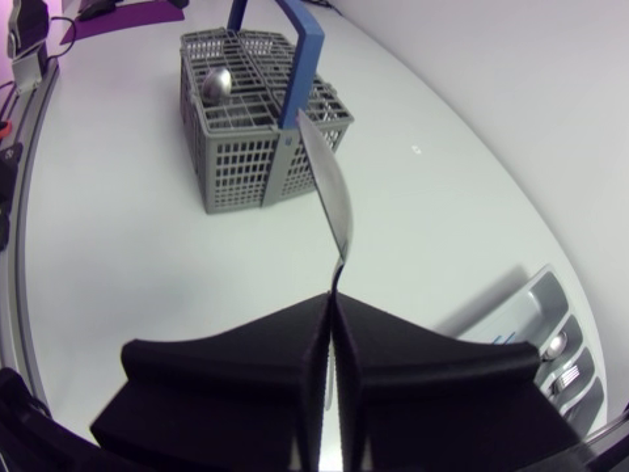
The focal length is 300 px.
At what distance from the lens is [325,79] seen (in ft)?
1.80

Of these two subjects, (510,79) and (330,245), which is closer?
(330,245)

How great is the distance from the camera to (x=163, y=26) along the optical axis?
52.8 centimetres

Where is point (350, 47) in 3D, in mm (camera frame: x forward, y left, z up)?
(690, -91, 510)

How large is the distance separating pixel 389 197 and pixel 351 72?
1.201 feet

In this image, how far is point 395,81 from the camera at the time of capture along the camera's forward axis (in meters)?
0.64

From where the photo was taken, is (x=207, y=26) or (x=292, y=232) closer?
(x=292, y=232)

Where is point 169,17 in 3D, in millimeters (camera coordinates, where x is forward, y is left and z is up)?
(559, 397, 563)

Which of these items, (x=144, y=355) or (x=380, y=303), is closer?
(x=144, y=355)

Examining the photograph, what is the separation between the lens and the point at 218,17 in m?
0.61

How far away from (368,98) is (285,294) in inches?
17.49

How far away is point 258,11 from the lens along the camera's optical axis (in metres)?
0.70

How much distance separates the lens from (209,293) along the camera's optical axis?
0.27 meters

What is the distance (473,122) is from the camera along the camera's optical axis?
2.086 feet

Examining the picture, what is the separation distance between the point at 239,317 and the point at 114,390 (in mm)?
145

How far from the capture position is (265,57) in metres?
0.31

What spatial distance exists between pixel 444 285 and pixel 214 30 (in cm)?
45.7
